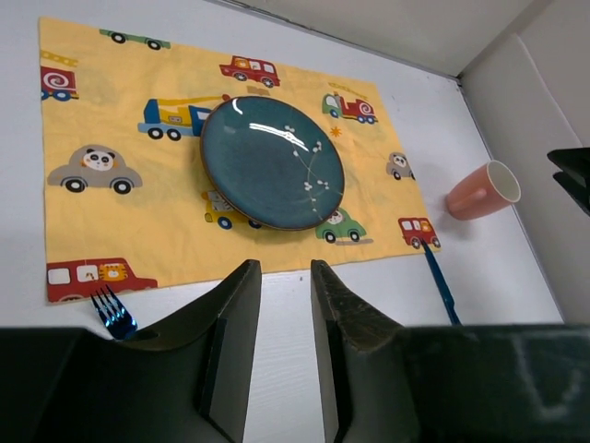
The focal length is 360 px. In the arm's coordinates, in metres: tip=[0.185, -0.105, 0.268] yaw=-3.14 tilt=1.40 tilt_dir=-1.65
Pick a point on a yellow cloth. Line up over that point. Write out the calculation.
Yellow cloth: pixel (138, 221)
Where the gripper would land: (177, 356)
Error right in the picture ≈ -0.063 m
Error up in the picture ≈ 0.136 m
Picture right, in the arm's axes = (cos(yaw), sin(yaw)) = (cos(-3.14), sin(-3.14)) = (-1.000, -0.002)
Picture up, in the arm's axes = (-sin(yaw), cos(yaw)) = (0.002, -1.000)
Move = error right × picture right + error up × picture up = -0.063 × (-1.000, -0.002) + 0.136 × (0.002, -1.000) = (0.063, -0.136) m
Goal = tip + move = (0.185, -0.105) + (0.063, -0.136) = (0.248, -0.241) m
Distance to move = √(0.063² + (-0.136)²) = 0.150 m
Lined up before moving (within 0.02 m)? 0.150 ≥ 0.02, so no
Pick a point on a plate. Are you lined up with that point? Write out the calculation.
Plate: pixel (272, 162)
Where the gripper would land: (177, 356)
Error right in the picture ≈ 0.089 m
Error up in the picture ≈ 0.264 m
Picture right, in the arm's axes = (cos(yaw), sin(yaw)) = (cos(-3.14), sin(-3.14)) = (-1.000, -0.002)
Picture up, in the arm's axes = (-sin(yaw), cos(yaw)) = (0.002, -1.000)
Move = error right × picture right + error up × picture up = 0.089 × (-1.000, -0.002) + 0.264 × (0.002, -1.000) = (-0.088, -0.264) m
Goal = tip + move = (0.185, -0.105) + (-0.088, -0.264) = (0.097, -0.369) m
Distance to move = √((-0.088)² + (-0.264)²) = 0.278 m
Lined up (within 0.02 m)? 0.278 ≥ 0.02, so no
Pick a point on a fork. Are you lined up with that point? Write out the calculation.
Fork: pixel (112, 312)
Where the gripper would land: (177, 356)
Error right in the picture ≈ -0.067 m
Error up in the picture ≈ 0.035 m
Picture right, in the arm's axes = (cos(yaw), sin(yaw)) = (cos(-3.14), sin(-3.14)) = (-1.000, -0.002)
Picture up, in the arm's axes = (-sin(yaw), cos(yaw)) = (0.002, -1.000)
Move = error right × picture right + error up × picture up = -0.067 × (-1.000, -0.002) + 0.035 × (0.002, -1.000) = (0.067, -0.035) m
Goal = tip + move = (0.185, -0.105) + (0.067, -0.035) = (0.252, -0.140) m
Distance to move = √(0.067² + (-0.035)²) = 0.076 m
Lined up (within 0.02 m)? 0.076 ≥ 0.02, so no
